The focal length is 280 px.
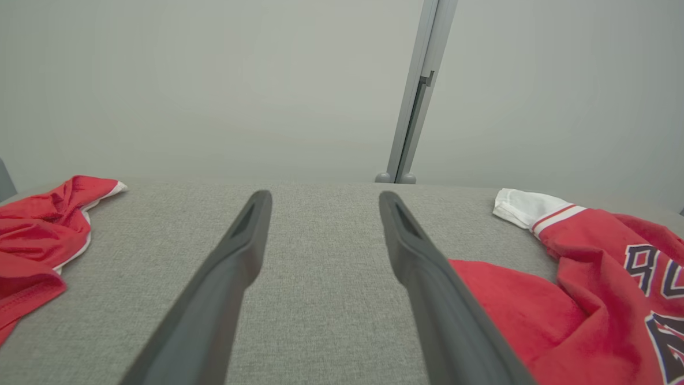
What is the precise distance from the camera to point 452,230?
334 millimetres

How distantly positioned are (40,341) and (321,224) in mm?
237

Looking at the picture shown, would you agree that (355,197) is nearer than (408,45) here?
Yes

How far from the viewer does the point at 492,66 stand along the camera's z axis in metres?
0.627

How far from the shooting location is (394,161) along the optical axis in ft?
2.389

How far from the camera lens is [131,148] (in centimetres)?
63.4

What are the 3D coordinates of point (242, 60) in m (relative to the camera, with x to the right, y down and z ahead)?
(-0.207, -0.275, 0.567)

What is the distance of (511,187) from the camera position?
0.799m

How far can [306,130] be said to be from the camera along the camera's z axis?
65.9 cm

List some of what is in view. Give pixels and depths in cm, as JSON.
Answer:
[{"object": "jersey", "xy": [600, 280], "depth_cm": 23.1}]

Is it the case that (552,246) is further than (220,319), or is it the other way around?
(552,246)

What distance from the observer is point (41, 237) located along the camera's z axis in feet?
0.741

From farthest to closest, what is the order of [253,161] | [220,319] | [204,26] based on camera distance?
[253,161] > [204,26] > [220,319]

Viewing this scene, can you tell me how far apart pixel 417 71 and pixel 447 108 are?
11.6 centimetres

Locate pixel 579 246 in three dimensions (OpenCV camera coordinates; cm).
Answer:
(22.5, 5.2, 27.0)

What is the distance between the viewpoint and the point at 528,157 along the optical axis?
75.8cm

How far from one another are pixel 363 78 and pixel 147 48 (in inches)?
17.62

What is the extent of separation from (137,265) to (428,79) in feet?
2.066
